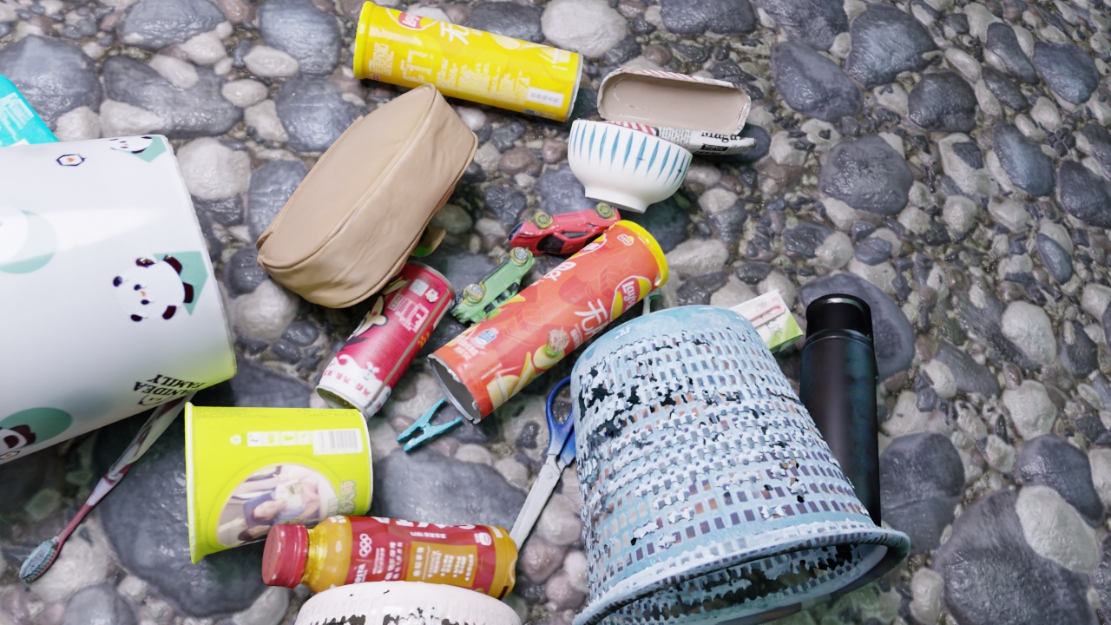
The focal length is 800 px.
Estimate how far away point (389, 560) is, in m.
0.538
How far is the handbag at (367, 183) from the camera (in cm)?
66.6
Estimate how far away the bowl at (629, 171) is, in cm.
75.0
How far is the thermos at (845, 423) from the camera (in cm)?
69.6
